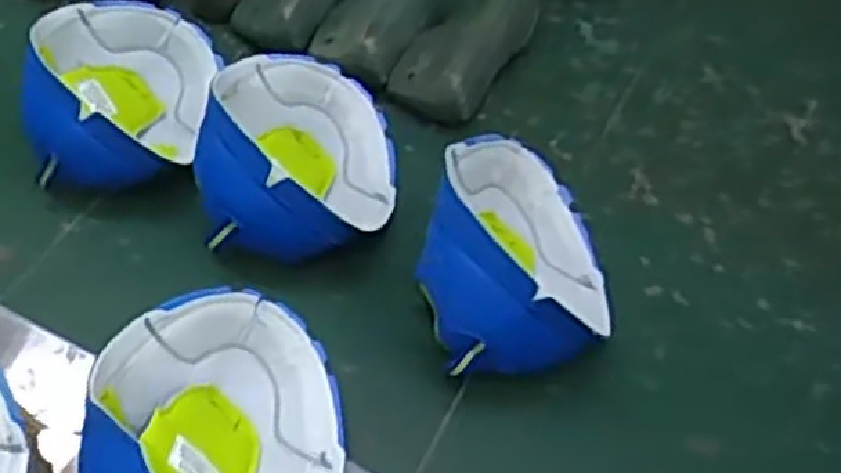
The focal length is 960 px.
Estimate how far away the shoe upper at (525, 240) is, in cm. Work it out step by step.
Endpoints: (502, 135), (502, 374)
True size ≈ 15.9 cm
Size in the image = 374 - 135 = 239 px
Depth = focal length · true size / size in the image = 960 · 15.9 / 239 = 63.9 cm
